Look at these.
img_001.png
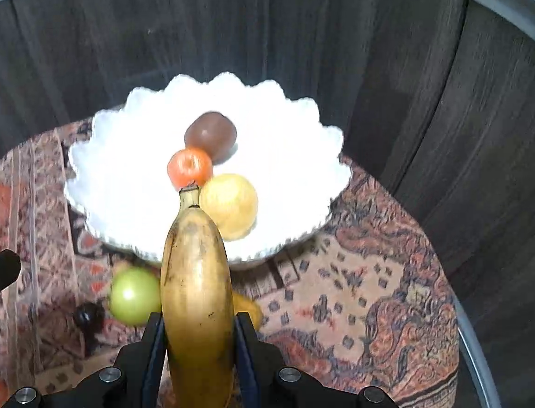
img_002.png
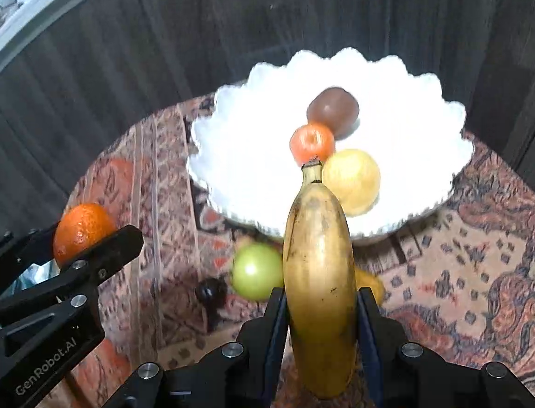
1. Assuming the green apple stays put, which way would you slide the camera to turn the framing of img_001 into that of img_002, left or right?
left
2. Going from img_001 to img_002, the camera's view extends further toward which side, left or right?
left
